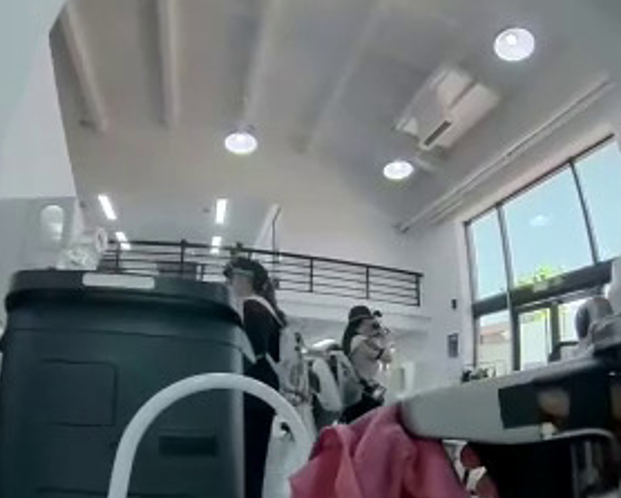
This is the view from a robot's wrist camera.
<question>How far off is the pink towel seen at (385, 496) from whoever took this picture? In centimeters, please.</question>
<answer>14.1 cm</answer>
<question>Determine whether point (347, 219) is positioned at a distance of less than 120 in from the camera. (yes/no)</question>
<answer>No</answer>
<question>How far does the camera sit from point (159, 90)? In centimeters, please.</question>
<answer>528.8 cm</answer>
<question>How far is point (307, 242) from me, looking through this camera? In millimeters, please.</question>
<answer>6436 mm</answer>
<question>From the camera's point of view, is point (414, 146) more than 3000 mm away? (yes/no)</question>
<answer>Yes</answer>
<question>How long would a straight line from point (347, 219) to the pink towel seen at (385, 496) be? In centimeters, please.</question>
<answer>672.0 cm</answer>
